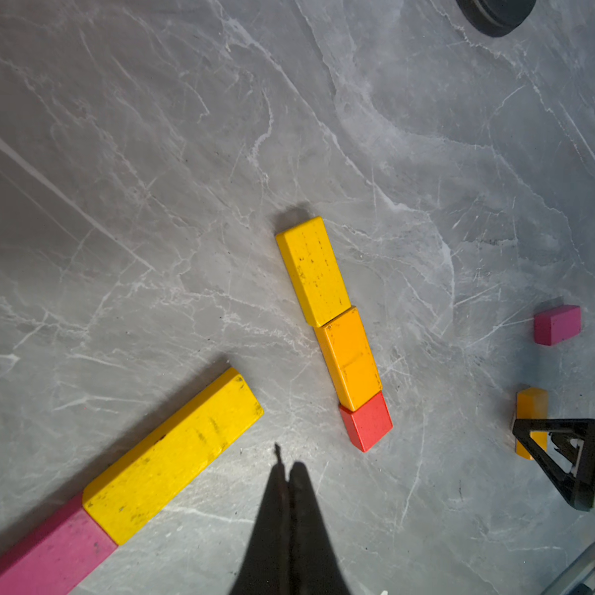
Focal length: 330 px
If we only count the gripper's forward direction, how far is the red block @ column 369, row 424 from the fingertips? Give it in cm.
10.5 cm.
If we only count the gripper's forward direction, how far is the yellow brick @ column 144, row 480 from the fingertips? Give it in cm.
4.7 cm.
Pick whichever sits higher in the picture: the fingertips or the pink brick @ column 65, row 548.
The fingertips are higher in the picture.
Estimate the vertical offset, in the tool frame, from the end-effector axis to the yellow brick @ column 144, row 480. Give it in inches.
It's 2.6 in down.
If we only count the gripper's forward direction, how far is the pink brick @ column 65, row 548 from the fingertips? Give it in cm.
2.4 cm.
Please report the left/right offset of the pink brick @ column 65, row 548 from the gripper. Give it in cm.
Approximately 10.4 cm left.
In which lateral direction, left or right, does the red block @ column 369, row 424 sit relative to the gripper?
Right!
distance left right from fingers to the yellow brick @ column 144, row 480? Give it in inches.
Estimate: 2.9 in left.
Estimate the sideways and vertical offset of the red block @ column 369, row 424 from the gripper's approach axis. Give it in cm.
It's 5.4 cm right and 9.2 cm down in the gripper's frame.
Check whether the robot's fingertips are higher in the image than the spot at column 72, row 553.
Yes.
